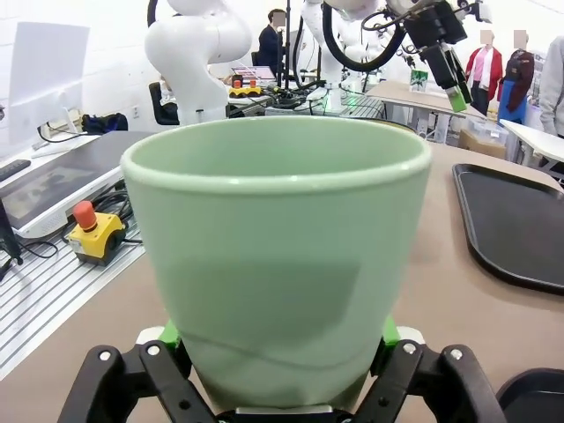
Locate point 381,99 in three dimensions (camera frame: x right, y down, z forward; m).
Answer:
(0.473, -0.579, 1.413)

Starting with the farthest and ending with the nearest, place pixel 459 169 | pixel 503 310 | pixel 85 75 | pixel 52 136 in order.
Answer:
1. pixel 85 75
2. pixel 52 136
3. pixel 459 169
4. pixel 503 310

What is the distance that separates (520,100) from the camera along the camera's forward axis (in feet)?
8.37

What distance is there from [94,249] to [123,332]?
1.030ft

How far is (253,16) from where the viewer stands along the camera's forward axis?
3423 mm

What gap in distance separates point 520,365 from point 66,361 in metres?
0.36

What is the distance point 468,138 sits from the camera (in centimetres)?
276.5

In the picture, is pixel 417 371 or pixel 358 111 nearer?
pixel 417 371

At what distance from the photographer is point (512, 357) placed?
7.50 inches

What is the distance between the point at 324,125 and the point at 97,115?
9.204 ft

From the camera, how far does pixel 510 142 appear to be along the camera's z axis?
279.3 centimetres

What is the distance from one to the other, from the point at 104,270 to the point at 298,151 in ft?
1.62

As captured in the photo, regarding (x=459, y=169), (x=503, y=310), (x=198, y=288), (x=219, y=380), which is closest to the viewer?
(x=198, y=288)

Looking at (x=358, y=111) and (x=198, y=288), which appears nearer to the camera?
(x=198, y=288)

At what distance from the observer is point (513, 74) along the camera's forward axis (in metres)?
2.46

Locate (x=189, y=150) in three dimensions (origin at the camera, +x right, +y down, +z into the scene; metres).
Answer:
(-0.033, -0.024, 0.108)

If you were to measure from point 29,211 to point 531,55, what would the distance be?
12.936ft

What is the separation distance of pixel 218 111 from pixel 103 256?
14.40 inches

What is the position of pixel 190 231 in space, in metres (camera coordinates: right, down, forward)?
(-0.018, 0.002, 0.060)

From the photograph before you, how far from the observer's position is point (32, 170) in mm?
760

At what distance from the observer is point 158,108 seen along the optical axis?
2.24m

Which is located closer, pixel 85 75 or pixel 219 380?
pixel 219 380

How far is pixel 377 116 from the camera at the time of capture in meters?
1.62
